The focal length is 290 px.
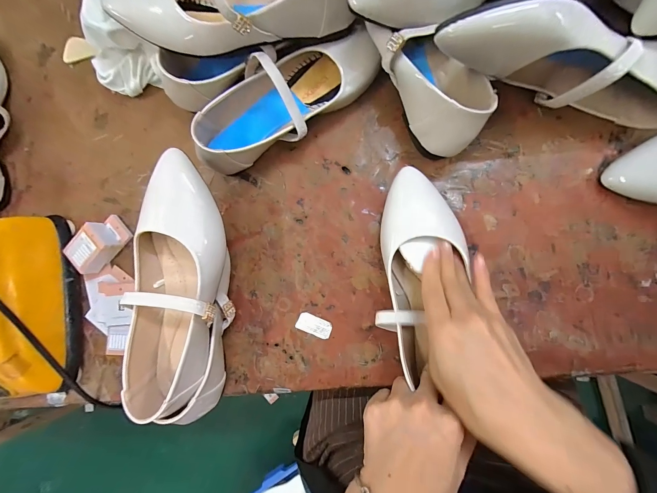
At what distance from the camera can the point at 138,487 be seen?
1.354m

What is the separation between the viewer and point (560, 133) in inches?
12.10

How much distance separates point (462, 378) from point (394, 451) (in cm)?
7.6

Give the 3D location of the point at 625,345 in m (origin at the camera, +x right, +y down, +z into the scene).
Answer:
(0.289, 0.096, 0.284)

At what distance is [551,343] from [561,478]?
0.475 ft

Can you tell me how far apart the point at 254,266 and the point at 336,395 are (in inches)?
8.16

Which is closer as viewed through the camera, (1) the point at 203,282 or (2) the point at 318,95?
(1) the point at 203,282

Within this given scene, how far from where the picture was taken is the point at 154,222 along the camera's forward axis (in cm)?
27.2

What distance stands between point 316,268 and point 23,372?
33.7cm

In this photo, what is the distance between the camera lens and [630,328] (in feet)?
0.942

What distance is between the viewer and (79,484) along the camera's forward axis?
1.293 meters

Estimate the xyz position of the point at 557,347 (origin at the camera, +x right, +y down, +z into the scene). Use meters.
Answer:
(0.228, 0.101, 0.291)

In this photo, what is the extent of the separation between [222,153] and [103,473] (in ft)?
5.803

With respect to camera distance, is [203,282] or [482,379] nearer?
[482,379]

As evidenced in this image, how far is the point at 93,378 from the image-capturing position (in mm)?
366

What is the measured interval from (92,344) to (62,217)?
16.6cm

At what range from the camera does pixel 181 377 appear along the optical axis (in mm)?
259

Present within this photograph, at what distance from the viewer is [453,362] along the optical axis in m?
0.213

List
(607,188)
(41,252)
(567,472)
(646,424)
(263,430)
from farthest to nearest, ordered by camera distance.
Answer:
(263,430) → (646,424) → (41,252) → (607,188) → (567,472)

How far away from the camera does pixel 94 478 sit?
130.8 cm

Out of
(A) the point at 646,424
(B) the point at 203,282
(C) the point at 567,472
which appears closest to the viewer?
(C) the point at 567,472

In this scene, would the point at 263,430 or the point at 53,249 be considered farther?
the point at 263,430

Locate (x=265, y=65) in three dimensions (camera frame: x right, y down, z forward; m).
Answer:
(-0.063, -0.182, 0.294)
